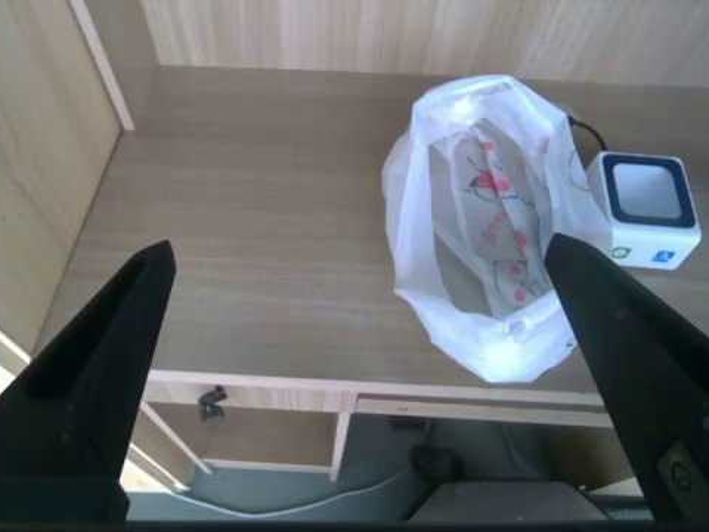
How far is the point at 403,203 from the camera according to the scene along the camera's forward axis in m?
0.461

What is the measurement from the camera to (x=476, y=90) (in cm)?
52.2

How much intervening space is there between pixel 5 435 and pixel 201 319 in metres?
0.404

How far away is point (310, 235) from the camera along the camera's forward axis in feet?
1.737

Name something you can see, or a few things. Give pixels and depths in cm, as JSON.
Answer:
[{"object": "bag", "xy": [482, 222], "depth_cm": 55.4}]

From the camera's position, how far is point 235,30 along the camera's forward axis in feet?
2.092

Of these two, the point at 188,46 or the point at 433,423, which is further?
the point at 433,423

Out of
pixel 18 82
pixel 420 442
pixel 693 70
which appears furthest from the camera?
pixel 420 442

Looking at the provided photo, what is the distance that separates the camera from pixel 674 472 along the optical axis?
0.088 metres

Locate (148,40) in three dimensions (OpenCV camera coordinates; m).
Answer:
(-0.272, -0.296, 0.633)

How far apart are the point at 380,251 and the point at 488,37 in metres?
0.337

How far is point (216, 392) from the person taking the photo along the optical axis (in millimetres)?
472

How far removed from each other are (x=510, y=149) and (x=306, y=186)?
23.9 cm

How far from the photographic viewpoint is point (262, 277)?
19.42 inches

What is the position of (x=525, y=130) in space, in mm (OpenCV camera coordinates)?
(182, -146, 556)

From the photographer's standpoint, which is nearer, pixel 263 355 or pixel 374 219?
pixel 263 355

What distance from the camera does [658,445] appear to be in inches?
3.60

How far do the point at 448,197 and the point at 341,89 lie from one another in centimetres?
23.1
